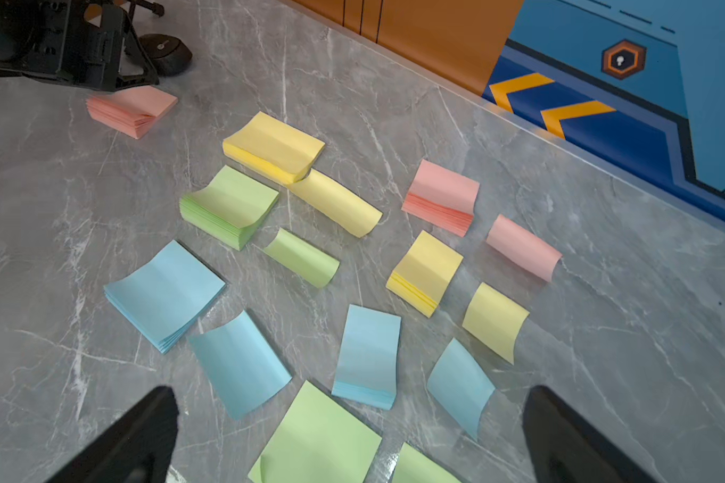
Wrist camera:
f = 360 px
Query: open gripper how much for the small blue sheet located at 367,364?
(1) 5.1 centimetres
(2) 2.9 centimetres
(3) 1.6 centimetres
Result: (1)
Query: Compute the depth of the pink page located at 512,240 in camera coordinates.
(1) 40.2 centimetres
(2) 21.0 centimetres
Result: (1)
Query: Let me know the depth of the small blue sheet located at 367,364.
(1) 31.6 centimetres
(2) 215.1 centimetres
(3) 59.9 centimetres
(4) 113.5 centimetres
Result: (1)
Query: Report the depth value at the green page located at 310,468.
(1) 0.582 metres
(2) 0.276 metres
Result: (2)
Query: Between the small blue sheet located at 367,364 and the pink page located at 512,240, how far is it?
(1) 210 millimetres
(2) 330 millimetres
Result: (1)
